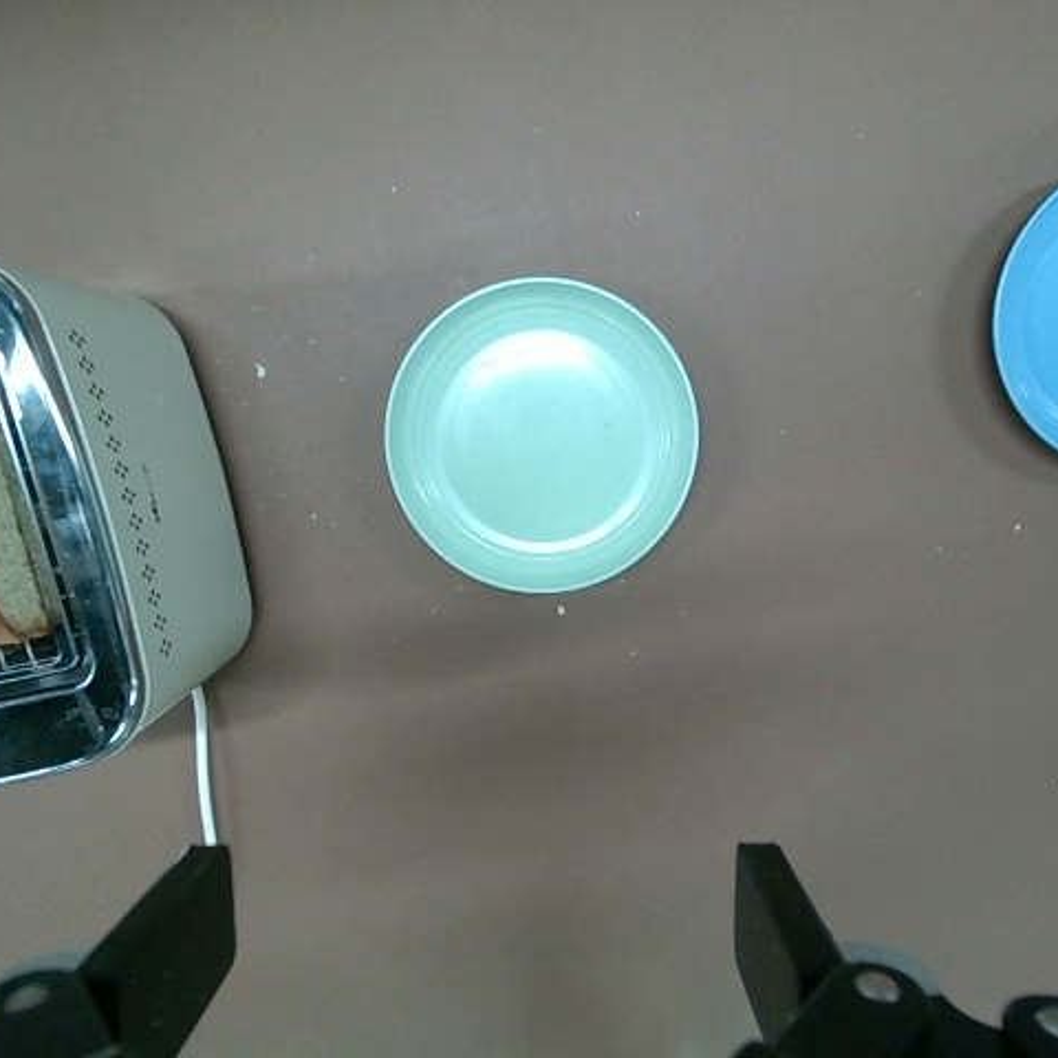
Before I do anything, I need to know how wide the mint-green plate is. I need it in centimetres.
19.8 centimetres.

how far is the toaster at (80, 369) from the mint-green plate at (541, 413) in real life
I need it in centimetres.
26.6 centimetres.

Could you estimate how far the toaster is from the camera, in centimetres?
40.8 centimetres.

